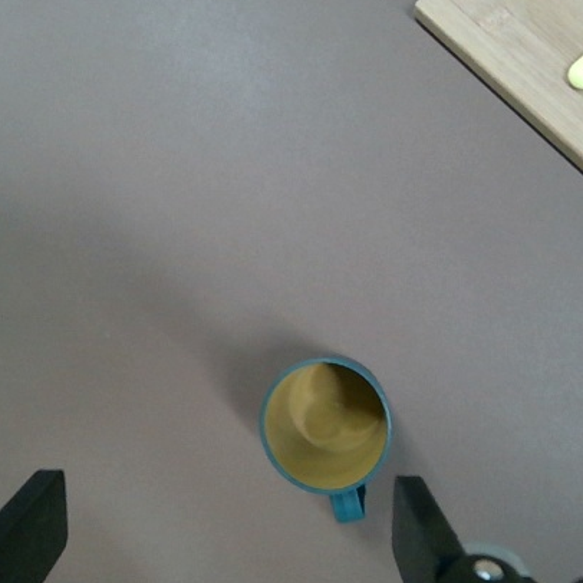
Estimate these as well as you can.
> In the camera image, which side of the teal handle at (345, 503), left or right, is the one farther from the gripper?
right
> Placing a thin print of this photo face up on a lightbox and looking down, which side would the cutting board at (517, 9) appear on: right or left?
right
